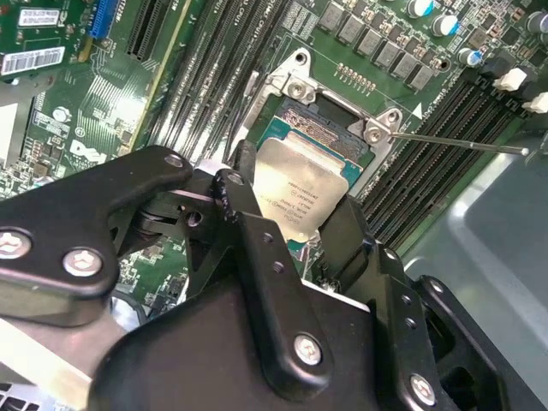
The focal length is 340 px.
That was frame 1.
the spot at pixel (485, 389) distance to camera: 9 cm
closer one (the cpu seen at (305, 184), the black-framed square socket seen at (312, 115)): The cpu
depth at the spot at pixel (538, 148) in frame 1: 17 cm
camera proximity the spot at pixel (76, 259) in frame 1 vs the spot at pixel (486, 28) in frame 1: The spot at pixel (76, 259) in frame 1
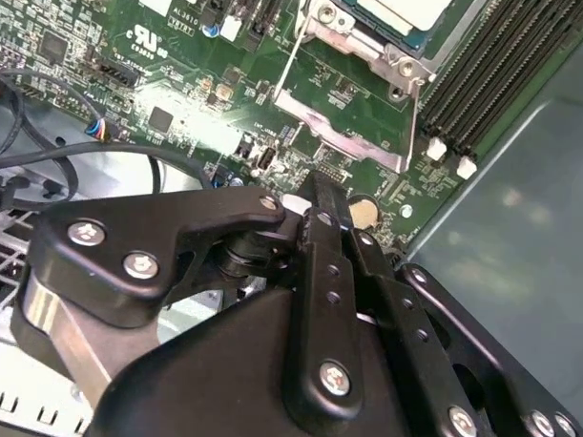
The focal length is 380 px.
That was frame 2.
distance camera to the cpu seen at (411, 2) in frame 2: 17 cm
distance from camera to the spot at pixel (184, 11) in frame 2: 18 cm
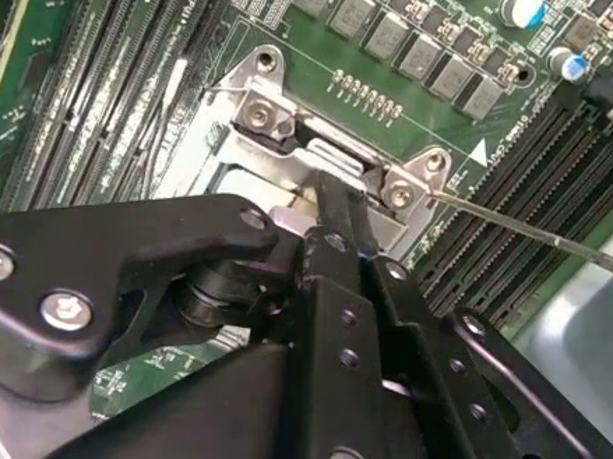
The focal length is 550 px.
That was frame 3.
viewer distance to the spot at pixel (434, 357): 9 cm
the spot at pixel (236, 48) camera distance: 15 cm
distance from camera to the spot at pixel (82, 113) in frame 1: 17 cm
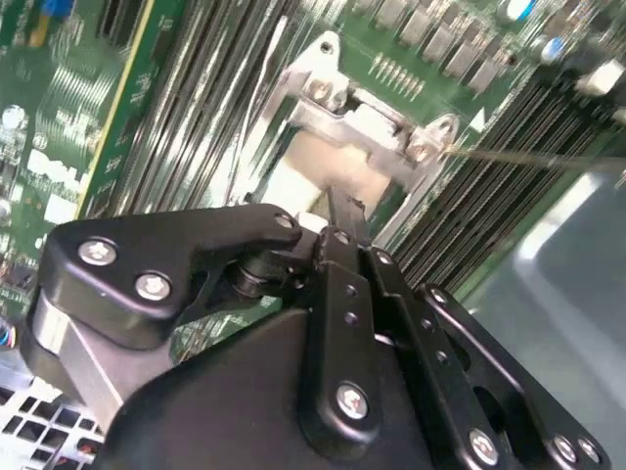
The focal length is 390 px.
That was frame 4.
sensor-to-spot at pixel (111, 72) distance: 15 cm
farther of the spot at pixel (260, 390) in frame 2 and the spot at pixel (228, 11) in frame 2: The spot at pixel (228, 11) in frame 2
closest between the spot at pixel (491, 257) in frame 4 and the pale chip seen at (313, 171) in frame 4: The pale chip seen at (313, 171) in frame 4
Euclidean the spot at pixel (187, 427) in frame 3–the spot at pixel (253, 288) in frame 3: 5 cm
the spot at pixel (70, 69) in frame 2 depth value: 19 cm
